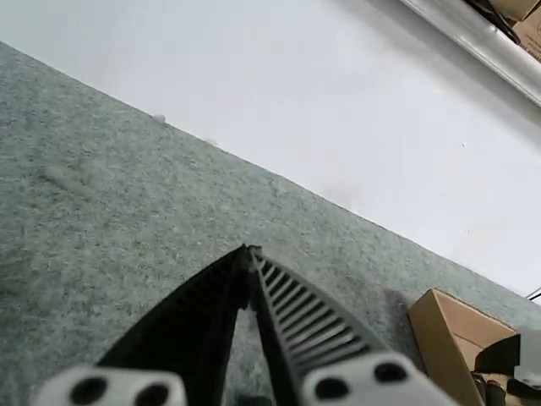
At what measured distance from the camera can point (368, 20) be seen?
1.338 ft

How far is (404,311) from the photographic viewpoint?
409 millimetres

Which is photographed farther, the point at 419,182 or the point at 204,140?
the point at 419,182

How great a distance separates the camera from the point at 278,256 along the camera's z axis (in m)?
0.36

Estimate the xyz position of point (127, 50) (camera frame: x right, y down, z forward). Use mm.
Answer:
(-152, -162, 405)

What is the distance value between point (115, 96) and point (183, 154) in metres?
0.10

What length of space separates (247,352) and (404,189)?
1.173 ft

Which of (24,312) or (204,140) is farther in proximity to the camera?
(204,140)

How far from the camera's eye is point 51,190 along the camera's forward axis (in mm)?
277

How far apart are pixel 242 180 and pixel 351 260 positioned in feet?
0.50

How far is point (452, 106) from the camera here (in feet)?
1.53

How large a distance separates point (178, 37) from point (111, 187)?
0.19 metres

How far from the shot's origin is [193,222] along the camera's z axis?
0.33 m

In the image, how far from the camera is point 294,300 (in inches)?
4.10

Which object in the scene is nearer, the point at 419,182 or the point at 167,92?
the point at 167,92

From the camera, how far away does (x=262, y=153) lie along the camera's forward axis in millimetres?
483

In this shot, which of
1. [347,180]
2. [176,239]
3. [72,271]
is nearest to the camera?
[72,271]

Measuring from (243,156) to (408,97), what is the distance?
0.21 m

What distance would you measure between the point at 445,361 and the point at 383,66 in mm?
311

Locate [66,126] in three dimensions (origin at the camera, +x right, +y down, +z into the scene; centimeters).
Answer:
(-18.3, -6.9, 34.3)

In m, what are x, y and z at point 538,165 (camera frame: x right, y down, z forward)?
(0.365, -0.052, 0.521)

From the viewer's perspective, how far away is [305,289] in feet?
0.36

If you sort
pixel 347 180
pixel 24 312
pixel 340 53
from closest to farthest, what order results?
pixel 24 312, pixel 340 53, pixel 347 180
